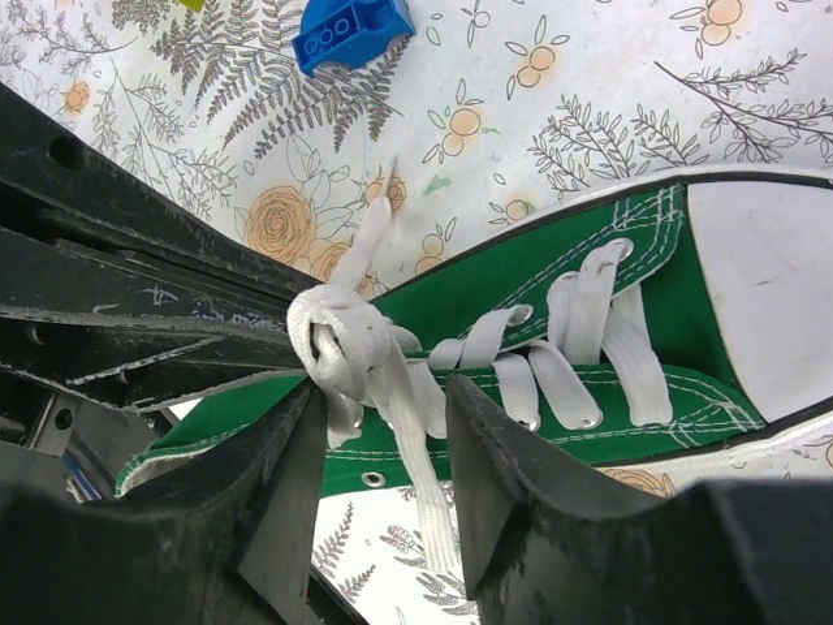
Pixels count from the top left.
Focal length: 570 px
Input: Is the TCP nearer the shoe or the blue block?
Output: The shoe is nearer.
